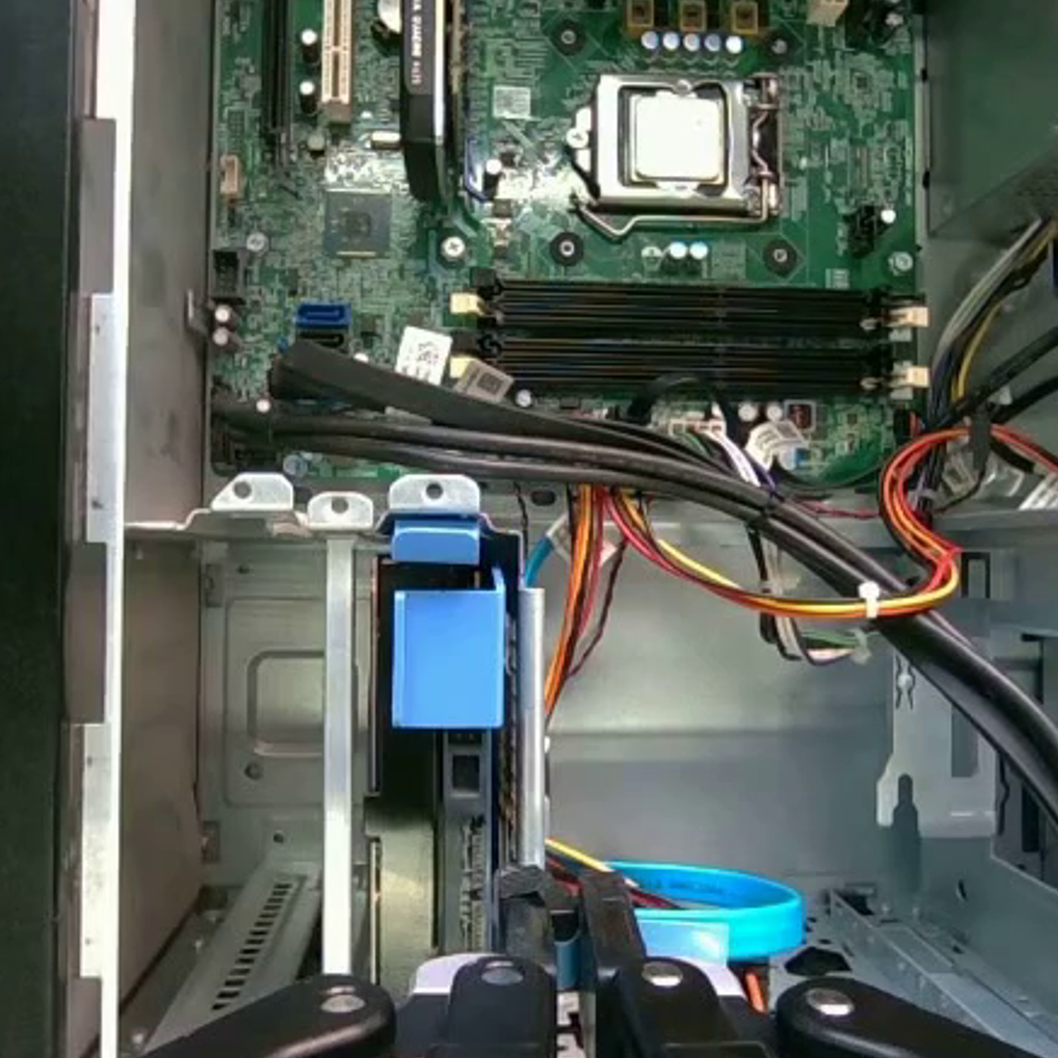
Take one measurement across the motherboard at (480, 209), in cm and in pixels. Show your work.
True size ≈ 24.7 cm
Edge pixels: (214, 209), (916, 209)
Size in pixels = 916 - 214 = 702 px
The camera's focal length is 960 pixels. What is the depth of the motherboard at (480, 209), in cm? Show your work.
Depth = focal length × true size / size in pixels = 960 × 24.7 / 702 = 33.8 cm
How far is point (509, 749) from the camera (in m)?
0.196
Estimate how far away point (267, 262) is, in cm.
32.4
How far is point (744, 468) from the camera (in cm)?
28.6
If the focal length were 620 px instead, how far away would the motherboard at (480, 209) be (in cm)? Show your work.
Depth = focal length × true size / size in pixels = 620 × 24.7 / 702 = 21.8 cm
